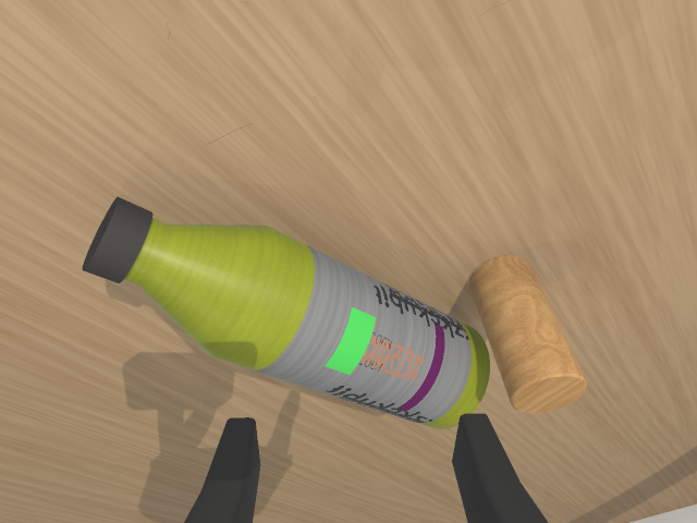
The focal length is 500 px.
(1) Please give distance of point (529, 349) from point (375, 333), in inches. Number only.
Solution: 2.7
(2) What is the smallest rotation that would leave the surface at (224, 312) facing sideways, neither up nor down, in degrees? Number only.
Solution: 58
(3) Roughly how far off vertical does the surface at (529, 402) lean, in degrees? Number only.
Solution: 90
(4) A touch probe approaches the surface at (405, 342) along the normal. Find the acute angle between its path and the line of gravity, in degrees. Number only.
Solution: 57
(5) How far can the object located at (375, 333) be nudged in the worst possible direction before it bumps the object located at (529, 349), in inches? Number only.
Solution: 0.3
